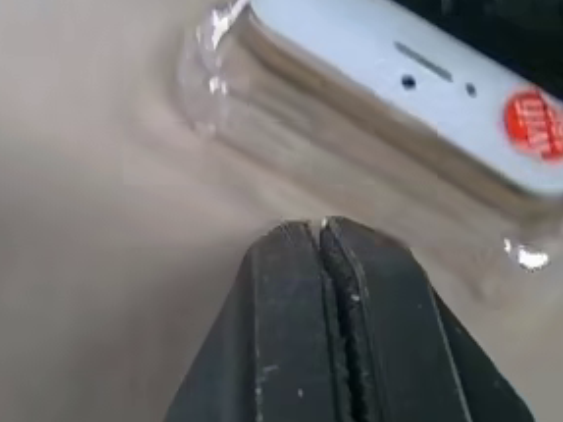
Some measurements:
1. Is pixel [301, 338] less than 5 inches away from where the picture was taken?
yes
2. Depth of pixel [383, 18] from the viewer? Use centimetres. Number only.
11.5
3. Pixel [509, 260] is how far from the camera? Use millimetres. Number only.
108
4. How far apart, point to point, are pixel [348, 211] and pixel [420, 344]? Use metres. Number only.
0.045
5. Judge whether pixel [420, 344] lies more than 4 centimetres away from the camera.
yes
